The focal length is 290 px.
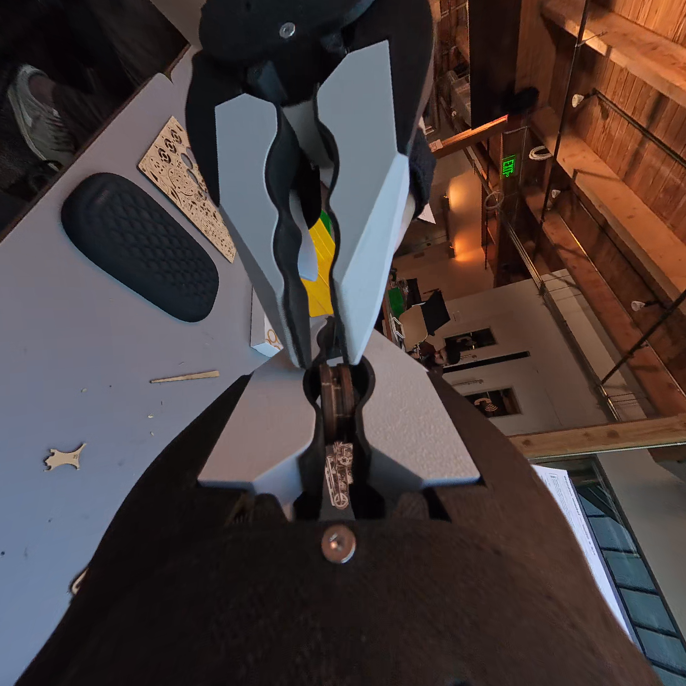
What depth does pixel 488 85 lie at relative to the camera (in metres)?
4.151

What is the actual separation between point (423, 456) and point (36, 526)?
30.5cm

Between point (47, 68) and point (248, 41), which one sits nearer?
point (248, 41)

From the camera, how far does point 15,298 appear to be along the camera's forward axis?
0.234 meters

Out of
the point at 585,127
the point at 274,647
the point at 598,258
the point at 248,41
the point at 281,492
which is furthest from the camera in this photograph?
the point at 598,258

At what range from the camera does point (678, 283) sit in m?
2.628

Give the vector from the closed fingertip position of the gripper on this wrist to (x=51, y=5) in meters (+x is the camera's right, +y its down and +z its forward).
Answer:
(-0.787, -0.899, 0.625)

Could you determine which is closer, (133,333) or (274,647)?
(274,647)

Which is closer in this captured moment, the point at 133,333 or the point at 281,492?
the point at 281,492

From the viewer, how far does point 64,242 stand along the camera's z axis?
10.91 inches

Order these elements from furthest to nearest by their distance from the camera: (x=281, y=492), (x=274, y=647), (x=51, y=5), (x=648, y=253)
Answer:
(x=648, y=253) > (x=51, y=5) > (x=281, y=492) > (x=274, y=647)

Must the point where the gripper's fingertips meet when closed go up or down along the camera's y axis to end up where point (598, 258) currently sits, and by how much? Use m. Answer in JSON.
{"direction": "up", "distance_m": 1.187}

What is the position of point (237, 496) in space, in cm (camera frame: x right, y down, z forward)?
(-2.3, 3.3, 6.1)

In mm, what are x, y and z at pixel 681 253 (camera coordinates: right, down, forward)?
(3208, -844, 2724)

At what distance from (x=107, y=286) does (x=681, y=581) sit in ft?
15.343

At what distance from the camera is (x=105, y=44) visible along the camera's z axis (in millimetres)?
788

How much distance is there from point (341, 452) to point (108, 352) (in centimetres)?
28.8

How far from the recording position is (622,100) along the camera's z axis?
3038 mm

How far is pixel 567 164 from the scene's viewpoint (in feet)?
12.266

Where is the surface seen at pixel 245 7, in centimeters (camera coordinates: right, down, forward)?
(-3.6, -12.3, 10.5)

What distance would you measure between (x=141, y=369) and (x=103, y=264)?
11.5 cm

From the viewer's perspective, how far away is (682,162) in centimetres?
252.6

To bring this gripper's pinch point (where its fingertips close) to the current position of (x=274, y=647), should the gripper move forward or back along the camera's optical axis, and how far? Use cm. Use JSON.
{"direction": "back", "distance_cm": 11.4}

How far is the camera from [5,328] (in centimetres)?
22.4

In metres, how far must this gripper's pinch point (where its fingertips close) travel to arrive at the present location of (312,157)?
0.074

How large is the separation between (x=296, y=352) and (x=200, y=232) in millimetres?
459

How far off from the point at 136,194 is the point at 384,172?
38.8 centimetres
